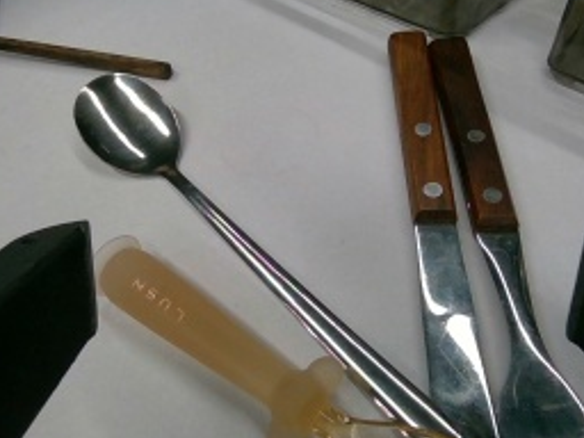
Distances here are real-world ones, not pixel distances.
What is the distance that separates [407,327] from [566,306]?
44mm

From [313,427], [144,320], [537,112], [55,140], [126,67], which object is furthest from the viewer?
[126,67]

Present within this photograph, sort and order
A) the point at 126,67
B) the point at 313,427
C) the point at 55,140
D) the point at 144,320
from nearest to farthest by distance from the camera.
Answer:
the point at 313,427 < the point at 144,320 < the point at 55,140 < the point at 126,67

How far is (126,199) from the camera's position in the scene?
0.183 meters

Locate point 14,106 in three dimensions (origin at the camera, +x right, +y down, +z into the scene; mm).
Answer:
(-131, -53, 228)

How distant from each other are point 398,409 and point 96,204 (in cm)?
12.6

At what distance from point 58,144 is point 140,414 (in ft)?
0.413

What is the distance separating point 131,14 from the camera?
268mm

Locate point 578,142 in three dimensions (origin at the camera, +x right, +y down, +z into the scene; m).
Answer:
(0.100, -0.027, 0.174)

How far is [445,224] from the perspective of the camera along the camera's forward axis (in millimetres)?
154

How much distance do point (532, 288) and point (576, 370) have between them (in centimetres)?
2.4

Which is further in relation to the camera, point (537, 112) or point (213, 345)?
point (537, 112)

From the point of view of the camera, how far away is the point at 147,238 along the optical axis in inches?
6.71

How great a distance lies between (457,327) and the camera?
0.135 metres

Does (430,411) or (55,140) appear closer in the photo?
(430,411)

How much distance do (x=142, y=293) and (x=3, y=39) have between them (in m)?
0.201

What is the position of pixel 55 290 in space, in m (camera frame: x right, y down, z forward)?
(-0.035, 0.011, 0.073)

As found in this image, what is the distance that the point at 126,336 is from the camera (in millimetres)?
149

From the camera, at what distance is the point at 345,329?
141mm

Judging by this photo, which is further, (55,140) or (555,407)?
(55,140)

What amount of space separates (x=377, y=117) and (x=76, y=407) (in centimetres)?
14.2

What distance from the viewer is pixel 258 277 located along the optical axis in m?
0.156

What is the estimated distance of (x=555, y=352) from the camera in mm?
132
